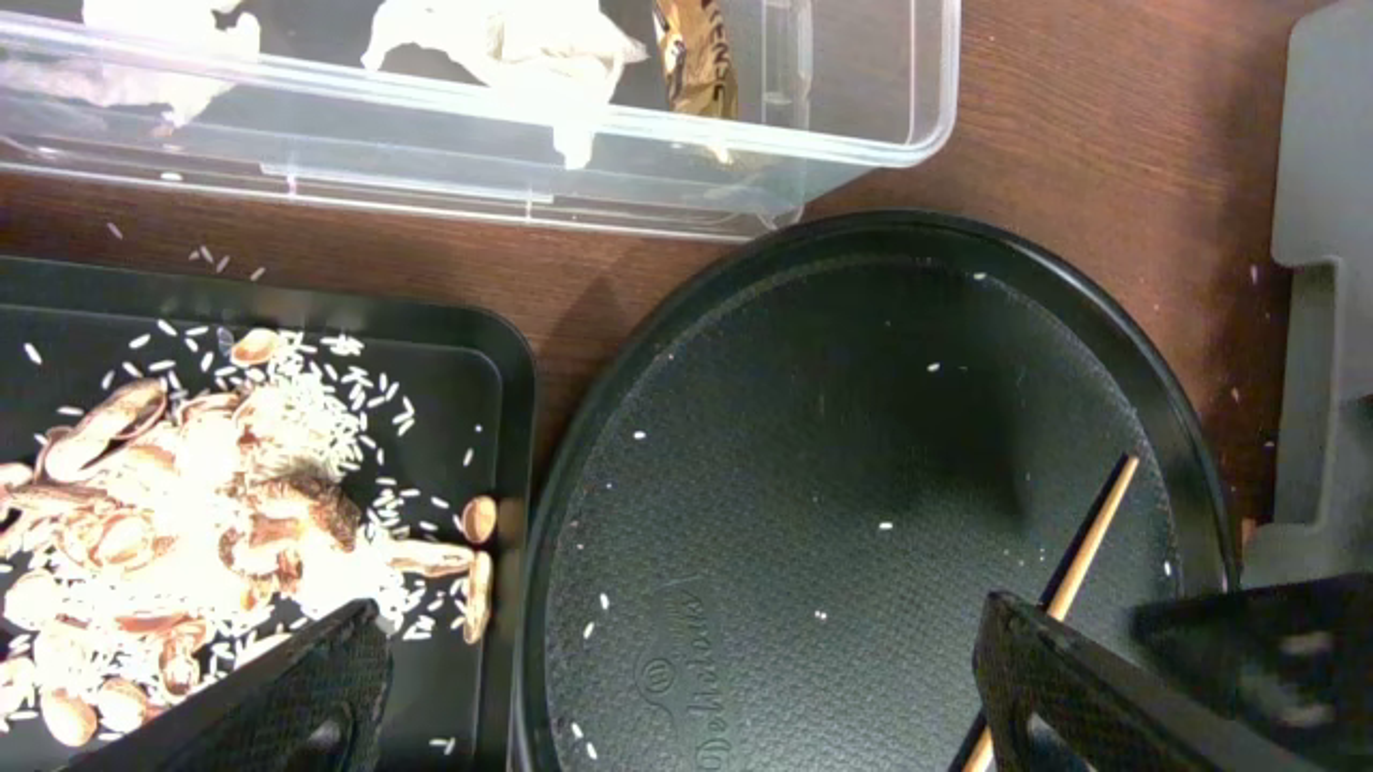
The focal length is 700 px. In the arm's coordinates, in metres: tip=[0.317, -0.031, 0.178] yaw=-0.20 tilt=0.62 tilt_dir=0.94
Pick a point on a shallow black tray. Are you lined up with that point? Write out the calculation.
Shallow black tray: pixel (775, 432)
Where the gripper would land if it went straight down: (551, 521)
Gap right in the picture ≈ 0.098 m
Gap up in the picture ≈ 0.035 m
Picture right, in the arm's axes = (cos(yaw), sin(yaw)) = (cos(-0.20), sin(-0.20)) = (0.980, -0.199)
Picture up, in the arm's axes = (-sin(yaw), cos(yaw)) = (0.199, 0.980)
Move = gap right × picture right + gap up × picture up = 0.098 × (0.980, -0.199) + 0.035 × (0.199, 0.980) = (0.103, 0.015) m
New position = tip + move = (0.317, -0.031) + (0.103, 0.015) = (0.420, -0.016) m
Distance to move = √(0.103² + 0.015²) = 0.104 m
Lined up (within 0.02 m)? 0.104 ≥ 0.02, so no
